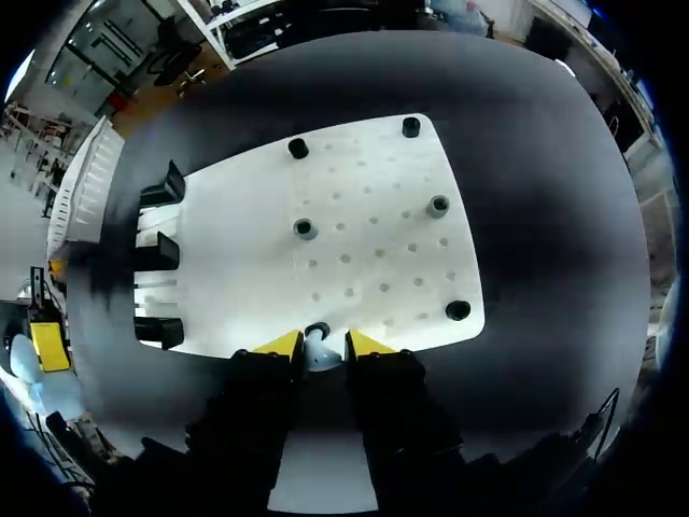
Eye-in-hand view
The surface at 225,196 lies at roughly 6.3 inches from the camera.
The surface at 365,79 lies at roughly 6.5 inches from the camera.
The surface at 431,184 lies at roughly 5.2 inches from the camera.
